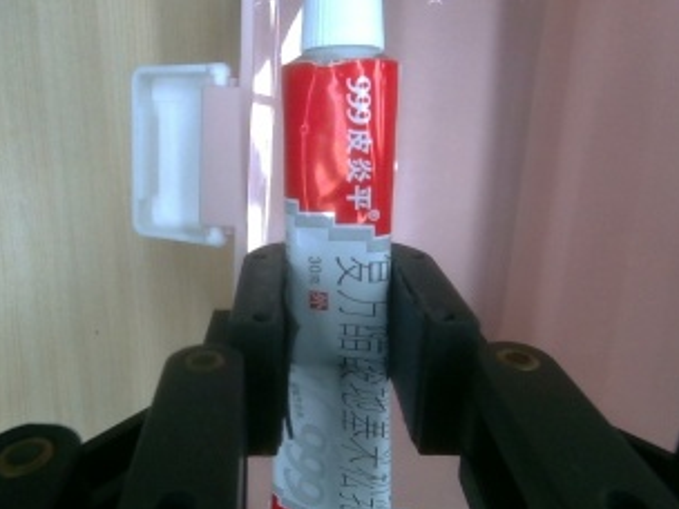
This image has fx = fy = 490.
For this photo, is the white latch located at x=177, y=152 or the red-and-white ointment tube located at x=342, y=260 closer to the camera?
the red-and-white ointment tube
What's the range from the camera to point x=121, y=202?
approximately 8.9 inches
What's the straight distance from point x=342, y=72 over to the white latch located at x=177, y=152?
approximately 2.6 inches
Measure the straight-line distance from the red-and-white ointment tube located at x=342, y=260 to point x=514, y=329.
approximately 8.4 inches
Please determine how far apart point x=579, y=331 and point x=128, y=277 are.
approximately 8.4 inches
Between point x=481, y=179 and point x=456, y=313, how far is it?
approximately 7.9 inches
Depth to point x=456, y=313, please.
approximately 3.1 inches
Camera-to-point x=128, y=277 range?
approximately 9.3 inches
